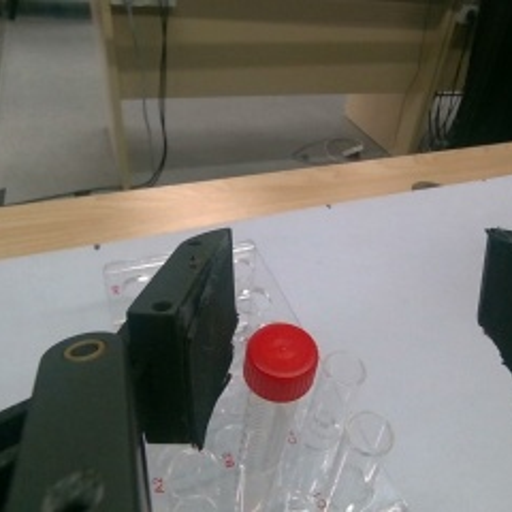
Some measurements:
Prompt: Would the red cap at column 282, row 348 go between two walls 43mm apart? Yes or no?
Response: yes

